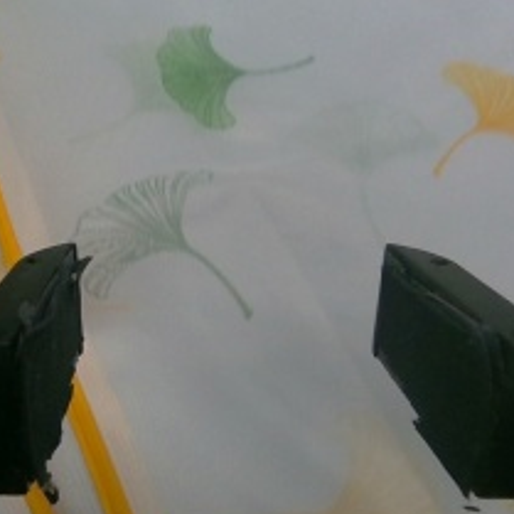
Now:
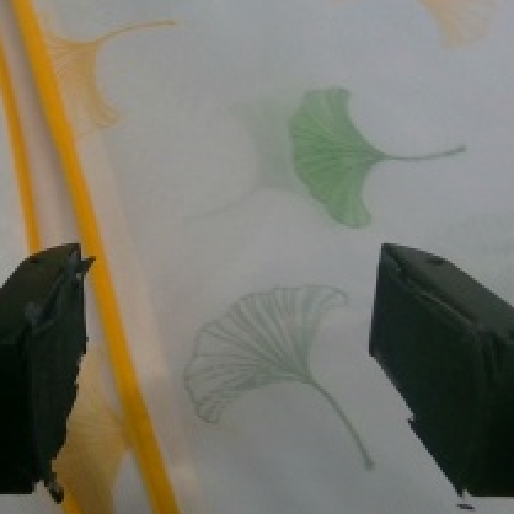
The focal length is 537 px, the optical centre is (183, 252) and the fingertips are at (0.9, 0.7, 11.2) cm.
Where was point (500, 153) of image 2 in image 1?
[344, 58]
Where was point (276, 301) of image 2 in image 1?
[149, 185]
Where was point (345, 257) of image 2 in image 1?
[213, 151]
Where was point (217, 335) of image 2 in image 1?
[98, 217]
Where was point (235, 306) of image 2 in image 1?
[114, 194]
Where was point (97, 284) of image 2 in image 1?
out of view
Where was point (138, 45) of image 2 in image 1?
[17, 4]
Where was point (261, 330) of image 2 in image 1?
[136, 208]
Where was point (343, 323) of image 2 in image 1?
[208, 197]
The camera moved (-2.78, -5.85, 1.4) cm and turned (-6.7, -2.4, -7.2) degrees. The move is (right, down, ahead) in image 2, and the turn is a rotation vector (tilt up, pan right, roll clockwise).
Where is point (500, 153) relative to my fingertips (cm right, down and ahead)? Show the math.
In image 1: (344, 58)
Lens distortion: small
Corrected for the turn = (344, 58) rotated by (6.7, 2.4, 7.2) degrees = (406, 5)
Disparity in y = 5 − 153 = -148 px
Pixels from centre = 5 − 252 = -247 px
Depth = (focal length × move down − pixels from centre × move ahead) / disparity = (537 × (-5.85) − (-247) × 1.4) / (-148) = (-3141.45 − (-345.8)) / (-148) = -2795.65 / (-148) = 18.9 cm
Right of the camera = (x − centre x) × depth / focal length = (500 − 183) × 18.9 / 537 = 11.2 cm
Down from the camera = (y − centre y) × depth / focal length = (153 − 252) × 18.9 / 537 = -3.5 cm
Offset = (right, down, depth) − fingertips = (11.2, -3.5, 18.9) − (0.9, 0.7, 11.2) = (10.3, -4.2, 7.7) cm
Is that point where the fingertips would close? no
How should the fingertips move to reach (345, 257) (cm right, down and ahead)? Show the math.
In image 1: (213, 151)
Lens distortion: small
Corrected for the turn = (213, 151) rotated by (6.7, 2.4, 7.2) degrees = (254, 90)
Disparity in y = 90 − 257 = -167 px
Pixels from centre = 90 − 252 = -162 px
Depth = (focal length × move down − pixels from centre × move ahead) / disparity = (537 × (-5.85) − (-162) × 1.4) / (-167) = (-3141.45 − (-226.8)) / (-167) = -2914.65 / (-167) = 17.5 cm
Right of the camera = (x − centre x) × depth / focal length = (345 − 183) × 17.5 / 537 = 5.3 cm
Down from the camera = (y − centre y) × depth / focal length = (257 − 252) × 17.5 / 537 = 0.2 cm
Offset = (right, down, depth) − fingertips = (5.3, 0.2, 17.5) − (0.9, 0.7, 11.2) = (4.4, -0.5, 6.3) cm
Is that point where the fingertips would close? no
